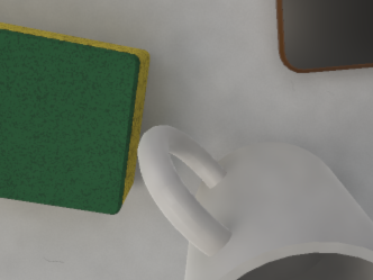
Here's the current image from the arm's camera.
depth at the point at [37, 211] = 9.4 in.
depth at the sponge at [9, 109] = 7.5 in.
farther from lens, the point at [98, 77] or the point at [343, 116] = The point at [343, 116].
measured depth of the point at [87, 205] = 7.8 in.
distance the point at [87, 205] to the sponge at [9, 109] = 1.8 in.
